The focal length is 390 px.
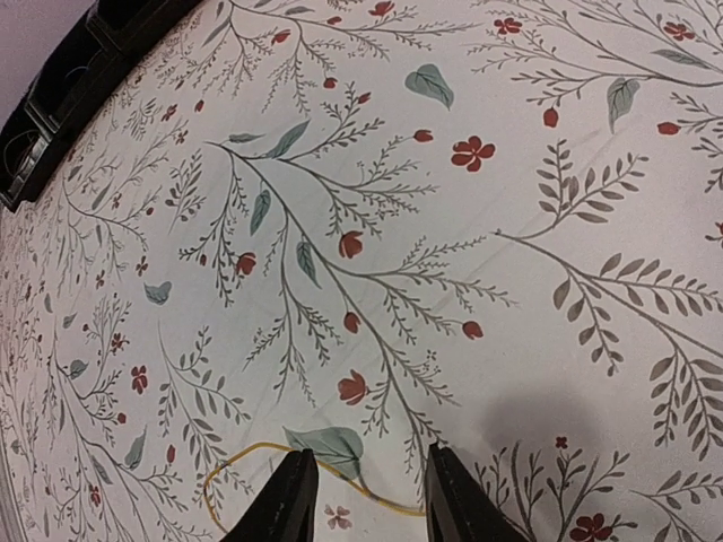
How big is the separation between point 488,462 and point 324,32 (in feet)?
0.789

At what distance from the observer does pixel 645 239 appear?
4.21 inches

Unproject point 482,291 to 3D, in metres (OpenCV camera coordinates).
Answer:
(0.041, 0.008, 0.126)

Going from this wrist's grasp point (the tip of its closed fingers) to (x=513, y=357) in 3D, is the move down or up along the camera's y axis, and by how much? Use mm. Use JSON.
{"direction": "up", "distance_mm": 24}

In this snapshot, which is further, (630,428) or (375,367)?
(375,367)

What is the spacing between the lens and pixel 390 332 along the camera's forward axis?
0.443ft

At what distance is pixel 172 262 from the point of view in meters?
0.196

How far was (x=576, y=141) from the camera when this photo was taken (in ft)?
0.416

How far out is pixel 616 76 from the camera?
126 mm

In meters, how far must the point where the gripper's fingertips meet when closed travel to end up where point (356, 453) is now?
0.035

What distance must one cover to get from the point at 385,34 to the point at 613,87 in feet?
0.404

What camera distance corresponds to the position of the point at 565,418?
0.102m

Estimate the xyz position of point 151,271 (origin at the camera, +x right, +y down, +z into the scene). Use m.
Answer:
(-0.123, 0.002, 0.202)

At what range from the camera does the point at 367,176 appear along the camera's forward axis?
0.160m

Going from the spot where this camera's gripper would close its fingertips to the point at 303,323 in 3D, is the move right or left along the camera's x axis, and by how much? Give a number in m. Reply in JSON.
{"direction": "left", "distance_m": 0.025}

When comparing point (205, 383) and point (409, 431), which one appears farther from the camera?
point (205, 383)

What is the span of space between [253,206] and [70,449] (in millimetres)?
220

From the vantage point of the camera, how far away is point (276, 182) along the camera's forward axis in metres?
0.181

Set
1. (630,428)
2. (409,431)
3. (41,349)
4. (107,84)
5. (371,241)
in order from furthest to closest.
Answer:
(107,84) → (41,349) → (371,241) → (409,431) → (630,428)

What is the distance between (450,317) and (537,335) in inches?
1.19

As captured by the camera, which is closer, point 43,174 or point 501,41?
point 501,41

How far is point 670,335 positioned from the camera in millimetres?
95

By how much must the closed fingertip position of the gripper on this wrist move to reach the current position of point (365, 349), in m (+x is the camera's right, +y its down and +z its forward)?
(0.000, -0.023, 0.043)

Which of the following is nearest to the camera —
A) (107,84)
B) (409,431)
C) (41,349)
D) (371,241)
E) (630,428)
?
(630,428)

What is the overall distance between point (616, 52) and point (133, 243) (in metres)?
0.290

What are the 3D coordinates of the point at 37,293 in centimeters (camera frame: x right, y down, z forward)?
(-31.6, 2.4, 28.2)

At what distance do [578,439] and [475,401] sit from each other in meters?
0.037
